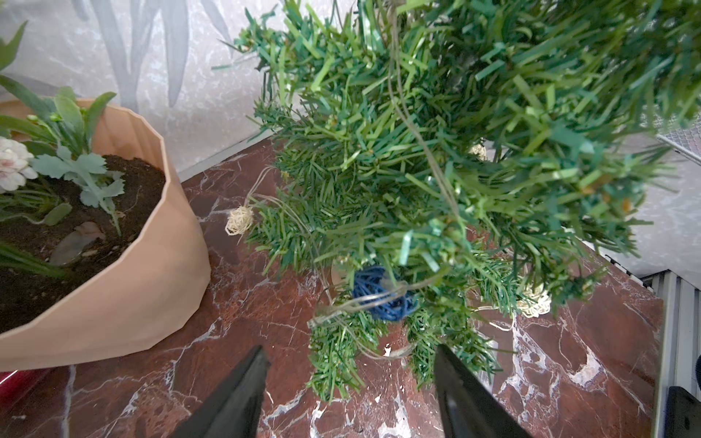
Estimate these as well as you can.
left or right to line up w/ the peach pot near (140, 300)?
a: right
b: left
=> b
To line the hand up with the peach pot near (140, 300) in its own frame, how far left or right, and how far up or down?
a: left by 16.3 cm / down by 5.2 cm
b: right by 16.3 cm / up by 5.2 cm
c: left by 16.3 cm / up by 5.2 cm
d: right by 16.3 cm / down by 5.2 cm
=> a
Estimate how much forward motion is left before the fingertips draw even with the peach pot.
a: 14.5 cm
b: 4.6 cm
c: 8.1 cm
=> c
